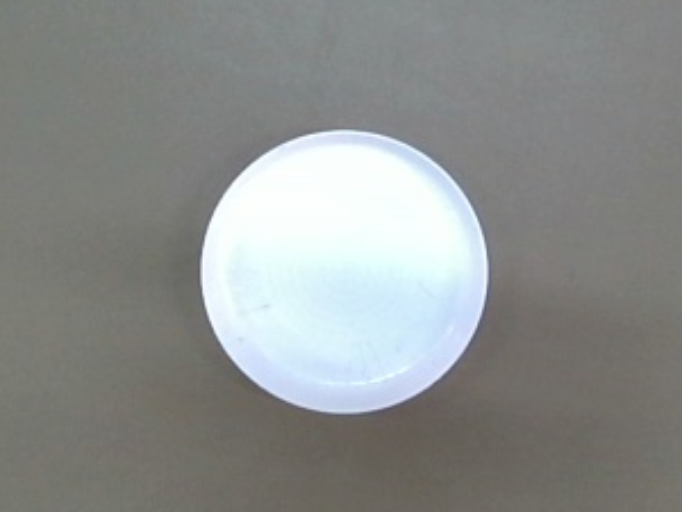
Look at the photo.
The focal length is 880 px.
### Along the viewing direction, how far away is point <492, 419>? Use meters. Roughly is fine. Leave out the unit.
0.60

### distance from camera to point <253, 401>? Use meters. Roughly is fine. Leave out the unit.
0.61

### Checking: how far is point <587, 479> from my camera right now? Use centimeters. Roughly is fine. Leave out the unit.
60

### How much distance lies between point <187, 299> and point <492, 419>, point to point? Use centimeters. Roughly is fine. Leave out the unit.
22

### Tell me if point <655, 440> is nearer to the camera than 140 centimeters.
Yes

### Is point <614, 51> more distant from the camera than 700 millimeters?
No

